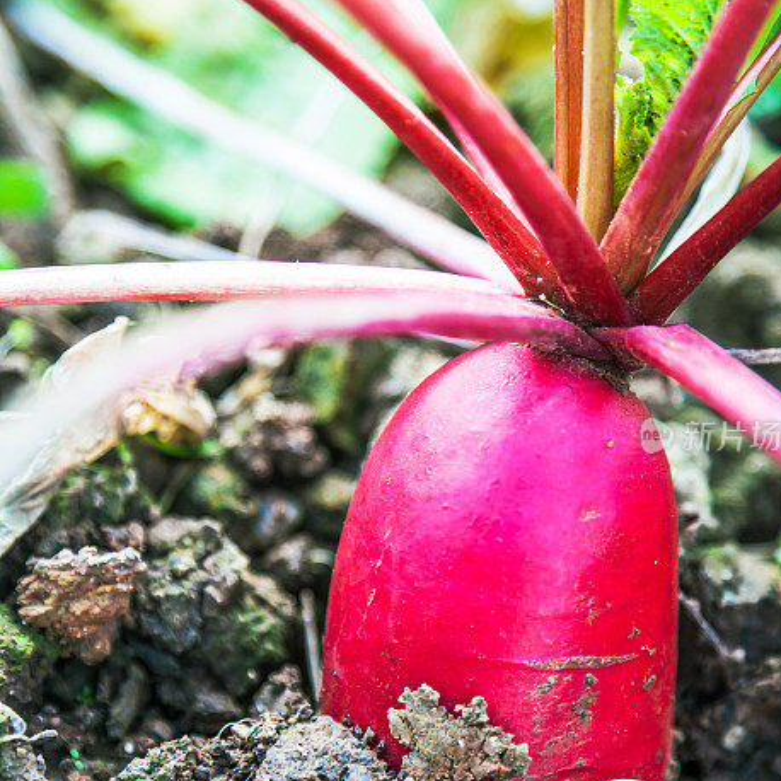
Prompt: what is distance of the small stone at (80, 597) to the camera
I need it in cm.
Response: 31.3

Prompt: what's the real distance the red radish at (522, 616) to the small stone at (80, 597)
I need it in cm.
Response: 8.9

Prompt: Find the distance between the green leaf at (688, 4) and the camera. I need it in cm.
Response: 29.9

